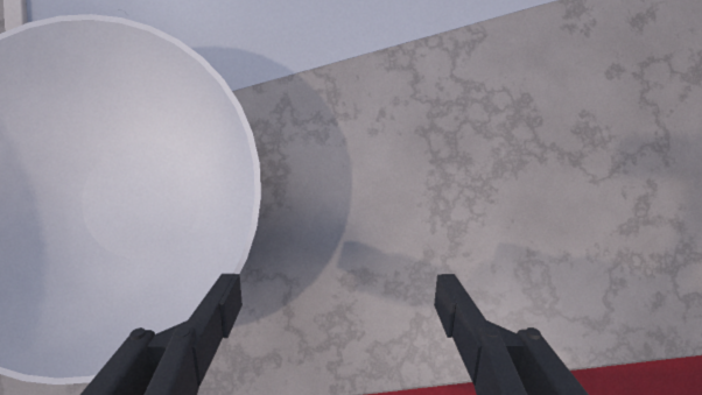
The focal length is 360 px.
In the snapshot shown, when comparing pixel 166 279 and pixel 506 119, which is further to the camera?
pixel 506 119

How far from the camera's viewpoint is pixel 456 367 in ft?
0.769

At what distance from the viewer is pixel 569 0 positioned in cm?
25.6

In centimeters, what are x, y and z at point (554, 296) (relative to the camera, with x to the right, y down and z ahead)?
(13.6, 6.6, 23.9)

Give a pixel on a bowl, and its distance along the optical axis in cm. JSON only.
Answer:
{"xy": [102, 191], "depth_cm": 23.6}

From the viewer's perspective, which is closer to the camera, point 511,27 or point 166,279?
point 166,279

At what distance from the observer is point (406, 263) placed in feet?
0.786

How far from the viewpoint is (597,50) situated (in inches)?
9.97

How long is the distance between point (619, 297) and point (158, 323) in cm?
29.1

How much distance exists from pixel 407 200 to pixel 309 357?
12.2 centimetres

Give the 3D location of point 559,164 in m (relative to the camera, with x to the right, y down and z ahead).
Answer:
(0.144, -0.023, 0.246)

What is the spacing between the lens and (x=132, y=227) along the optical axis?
23.4cm

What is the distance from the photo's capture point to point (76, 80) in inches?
8.43

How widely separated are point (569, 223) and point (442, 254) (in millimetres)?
90

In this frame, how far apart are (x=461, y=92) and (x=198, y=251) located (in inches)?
8.15

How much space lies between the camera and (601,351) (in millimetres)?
236

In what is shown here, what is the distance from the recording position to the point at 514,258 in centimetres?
24.1

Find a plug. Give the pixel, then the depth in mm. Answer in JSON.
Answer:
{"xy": [14, 6], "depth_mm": 244}
